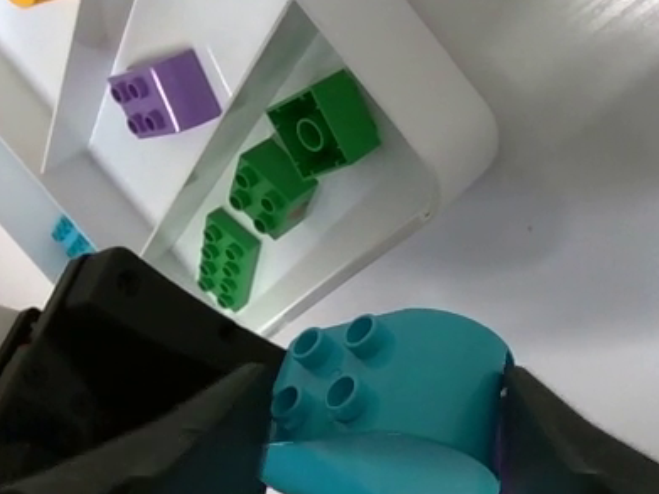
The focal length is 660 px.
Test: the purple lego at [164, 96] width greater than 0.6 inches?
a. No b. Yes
b. Yes
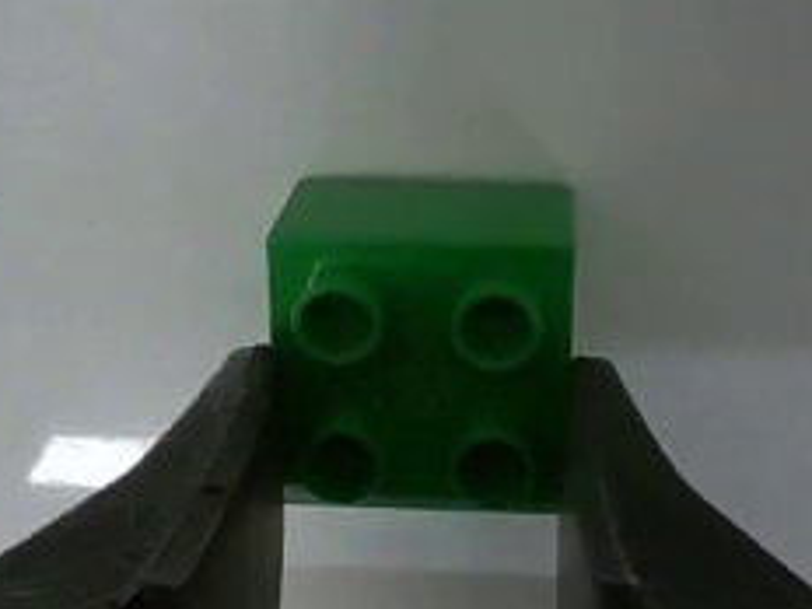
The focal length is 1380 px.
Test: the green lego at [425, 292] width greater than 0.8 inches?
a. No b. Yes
b. Yes
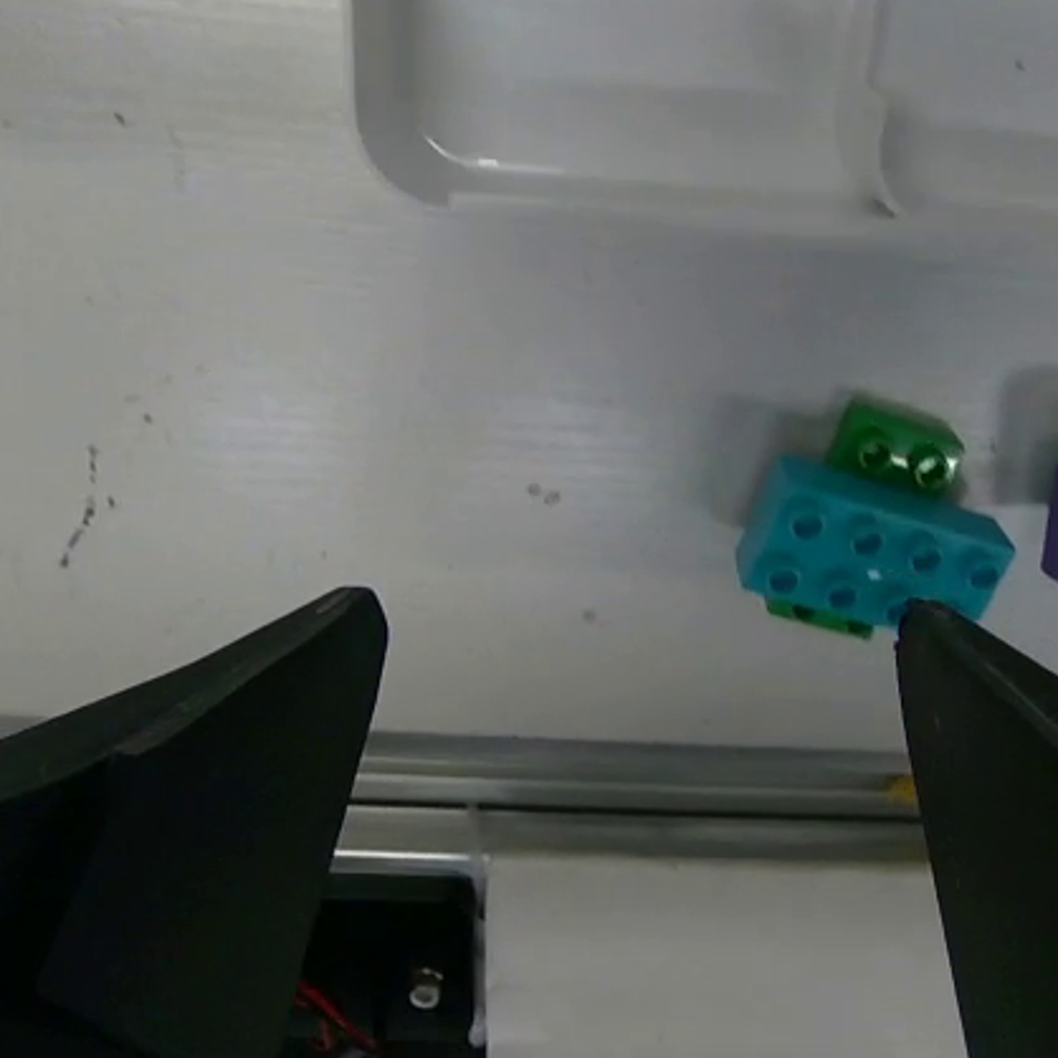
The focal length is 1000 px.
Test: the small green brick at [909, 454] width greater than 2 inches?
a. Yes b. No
b. No
